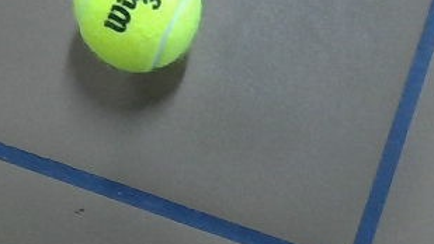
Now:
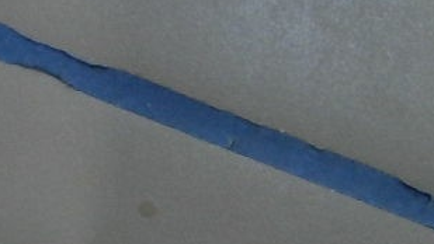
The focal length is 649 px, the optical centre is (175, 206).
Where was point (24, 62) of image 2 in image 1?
out of view
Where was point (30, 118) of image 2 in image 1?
out of view
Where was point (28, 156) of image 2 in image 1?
out of view
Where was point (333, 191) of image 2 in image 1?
out of view
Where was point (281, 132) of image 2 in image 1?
out of view
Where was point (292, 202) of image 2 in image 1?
out of view
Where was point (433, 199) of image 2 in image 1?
out of view
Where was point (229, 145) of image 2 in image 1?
out of view
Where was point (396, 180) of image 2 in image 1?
out of view
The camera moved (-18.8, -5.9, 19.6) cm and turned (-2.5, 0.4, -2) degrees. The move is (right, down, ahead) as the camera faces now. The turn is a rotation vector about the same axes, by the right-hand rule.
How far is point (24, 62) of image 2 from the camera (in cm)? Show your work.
Same point in image 1: out of view, so can't triangulate
Depth ~ 18.3 cm
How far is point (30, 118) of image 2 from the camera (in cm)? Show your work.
Same point in image 1: out of view, so can't triangulate
Depth ~ 18.2 cm
